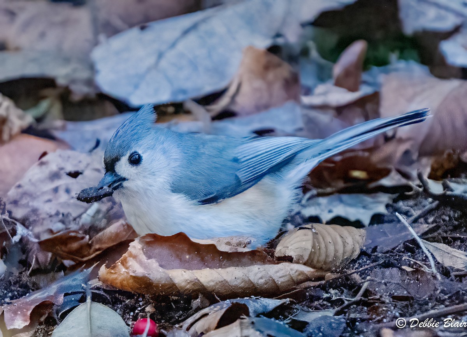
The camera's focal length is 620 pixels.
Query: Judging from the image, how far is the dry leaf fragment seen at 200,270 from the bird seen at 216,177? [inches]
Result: Approximately 1.7 in.
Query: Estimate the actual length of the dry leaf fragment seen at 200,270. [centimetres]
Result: 9.0 cm or so.
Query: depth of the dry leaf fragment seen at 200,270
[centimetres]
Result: Estimated at 25.2 cm.
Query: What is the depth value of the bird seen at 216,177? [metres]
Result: It's roughly 0.270 m from the lens.
